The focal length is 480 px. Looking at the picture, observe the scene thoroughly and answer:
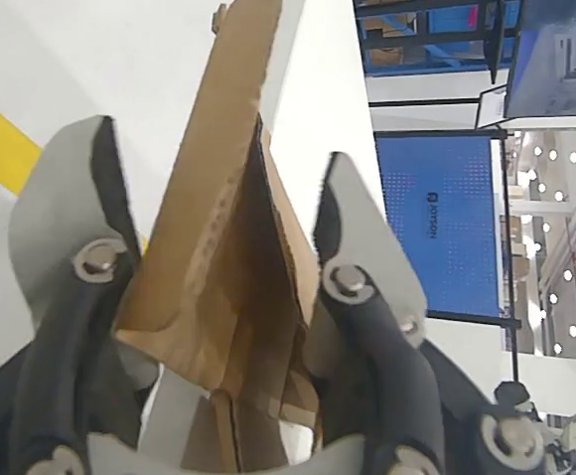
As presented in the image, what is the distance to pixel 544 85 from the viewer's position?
2599 mm

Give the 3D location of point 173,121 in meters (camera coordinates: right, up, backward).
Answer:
(-0.312, 0.313, -1.254)

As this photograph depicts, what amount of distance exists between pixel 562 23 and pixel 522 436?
2640mm

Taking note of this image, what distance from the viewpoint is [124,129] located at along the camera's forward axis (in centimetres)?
104.9

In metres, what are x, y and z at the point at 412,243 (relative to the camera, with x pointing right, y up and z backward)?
(0.964, -0.042, -3.871)

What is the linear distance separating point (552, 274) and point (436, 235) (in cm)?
311.7

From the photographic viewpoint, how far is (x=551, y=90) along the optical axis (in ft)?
8.598

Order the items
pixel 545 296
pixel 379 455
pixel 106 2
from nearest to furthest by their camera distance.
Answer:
pixel 379 455
pixel 106 2
pixel 545 296

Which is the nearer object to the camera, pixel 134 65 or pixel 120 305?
pixel 120 305

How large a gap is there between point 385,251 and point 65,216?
2.59 inches

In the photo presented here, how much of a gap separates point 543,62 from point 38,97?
8.173 feet

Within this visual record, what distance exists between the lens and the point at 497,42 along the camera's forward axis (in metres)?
2.338

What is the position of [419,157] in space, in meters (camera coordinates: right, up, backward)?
(1.121, 0.684, -4.143)

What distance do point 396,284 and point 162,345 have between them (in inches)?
1.78

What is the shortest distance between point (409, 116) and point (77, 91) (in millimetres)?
3603

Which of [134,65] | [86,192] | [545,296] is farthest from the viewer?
[545,296]

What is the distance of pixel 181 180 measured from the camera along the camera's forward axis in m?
0.100

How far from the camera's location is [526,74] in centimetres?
254.3

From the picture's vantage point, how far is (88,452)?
0.066 meters

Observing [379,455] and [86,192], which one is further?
[86,192]

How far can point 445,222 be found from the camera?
151.85 inches

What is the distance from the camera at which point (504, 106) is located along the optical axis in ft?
9.513
